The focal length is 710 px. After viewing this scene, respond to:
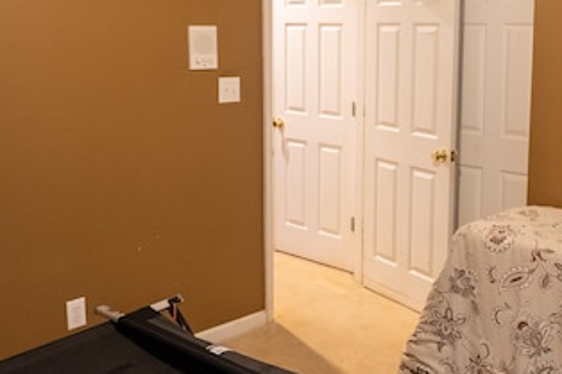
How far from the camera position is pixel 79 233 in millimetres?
3122

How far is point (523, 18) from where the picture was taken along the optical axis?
3356mm

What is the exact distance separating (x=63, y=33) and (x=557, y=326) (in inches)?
86.6

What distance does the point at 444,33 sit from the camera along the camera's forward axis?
3505mm

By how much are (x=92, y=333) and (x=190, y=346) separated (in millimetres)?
459

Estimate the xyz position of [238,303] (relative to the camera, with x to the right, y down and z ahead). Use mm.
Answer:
(-201, 583, 3757)

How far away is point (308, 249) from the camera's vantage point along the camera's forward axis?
15.9 feet

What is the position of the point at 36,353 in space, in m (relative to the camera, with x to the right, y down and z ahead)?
(-0.78, 0.53, 2.50)

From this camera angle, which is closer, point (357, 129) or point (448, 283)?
point (448, 283)

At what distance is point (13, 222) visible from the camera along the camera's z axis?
9.61 ft

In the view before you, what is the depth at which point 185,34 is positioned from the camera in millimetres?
3278

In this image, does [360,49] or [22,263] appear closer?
[22,263]

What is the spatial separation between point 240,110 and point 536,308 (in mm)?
1717

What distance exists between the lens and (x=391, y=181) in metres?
3.99

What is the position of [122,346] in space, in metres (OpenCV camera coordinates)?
(-0.52, 0.53, 2.56)

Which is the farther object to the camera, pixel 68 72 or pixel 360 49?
pixel 360 49

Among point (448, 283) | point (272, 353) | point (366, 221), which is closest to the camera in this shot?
point (448, 283)

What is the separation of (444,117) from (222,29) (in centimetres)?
120

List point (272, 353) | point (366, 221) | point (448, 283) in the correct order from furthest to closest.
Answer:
point (366, 221)
point (272, 353)
point (448, 283)

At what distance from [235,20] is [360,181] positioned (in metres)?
1.29

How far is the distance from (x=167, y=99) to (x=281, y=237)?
198cm

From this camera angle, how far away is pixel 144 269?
3352 mm

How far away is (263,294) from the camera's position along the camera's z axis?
12.6 feet
